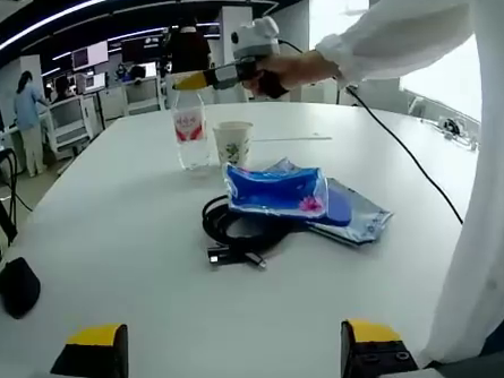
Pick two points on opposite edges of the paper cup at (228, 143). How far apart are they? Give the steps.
Real size ~ 5.6 cm
Edges: (216, 143), (248, 143)
Size in the image = 248 - 216 = 32 px
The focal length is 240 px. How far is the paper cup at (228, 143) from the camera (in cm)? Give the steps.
Distance from the camera = focal length * real size / size in the image = 240 * 5.6 / 32 = 42.0 cm
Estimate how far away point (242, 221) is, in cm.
31.1
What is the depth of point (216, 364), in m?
0.168
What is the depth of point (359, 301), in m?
0.208
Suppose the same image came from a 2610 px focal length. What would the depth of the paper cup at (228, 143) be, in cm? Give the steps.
Distance from the camera = focal length * real size / size in the image = 2610 * 5.6 / 32 = 456.7 cm
